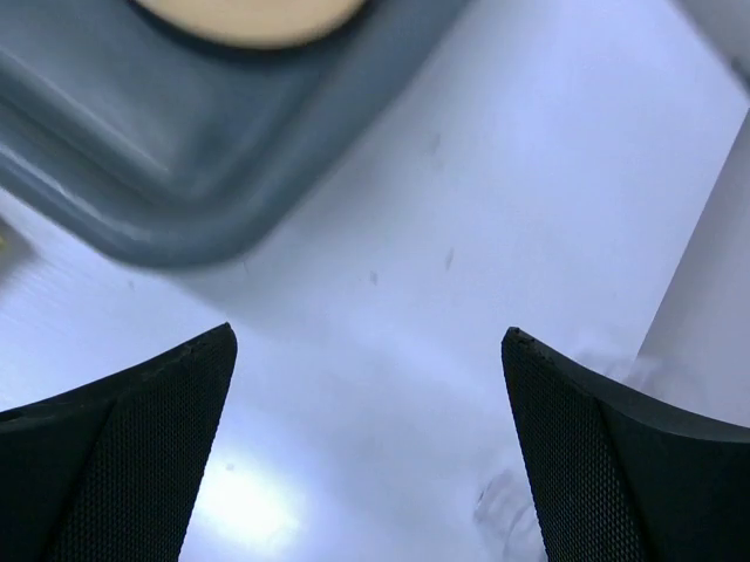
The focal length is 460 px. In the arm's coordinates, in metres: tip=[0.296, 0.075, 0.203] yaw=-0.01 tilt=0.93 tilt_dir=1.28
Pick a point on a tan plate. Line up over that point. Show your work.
Tan plate: at (264, 24)
Going straight down, the gripper lands at: (284, 306)
Gap right in the image ≈ -0.019 m
Gap up in the image ≈ 0.183 m
Image right, in the arm's axes = (cos(yaw), sin(yaw)) = (cos(-0.01), sin(-0.01)) = (1.000, -0.010)
Image up, in the arm's axes = (-sin(yaw), cos(yaw)) = (0.010, 1.000)
Move = gap right × image right + gap up × image up = -0.019 × (1.000, -0.010) + 0.183 × (0.010, 1.000) = (-0.017, 0.183) m
New position = tip + move = (0.296, 0.075) + (-0.017, 0.183) = (0.279, 0.258) m
Distance to move = √((-0.017)² + 0.183²) = 0.184 m
Lined up to begin with (within 0.02 m)? 0.184 ≥ 0.02, so no
